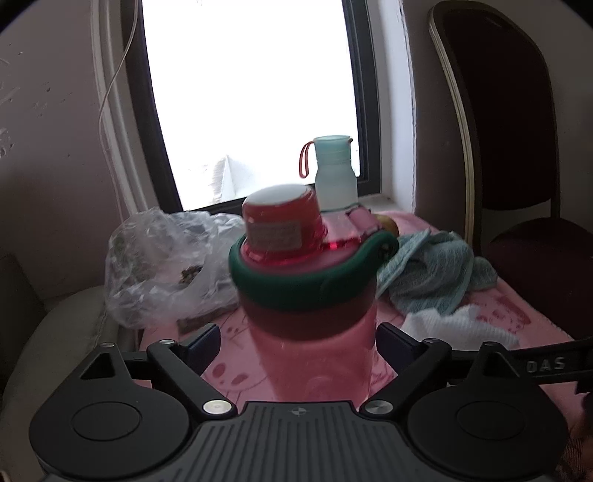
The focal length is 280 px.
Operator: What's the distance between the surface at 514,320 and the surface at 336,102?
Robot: Somewhere around 561 mm.
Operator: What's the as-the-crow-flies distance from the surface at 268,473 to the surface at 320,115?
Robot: I'd say 653 mm.
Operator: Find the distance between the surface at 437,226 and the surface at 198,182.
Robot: I get 549 mm.
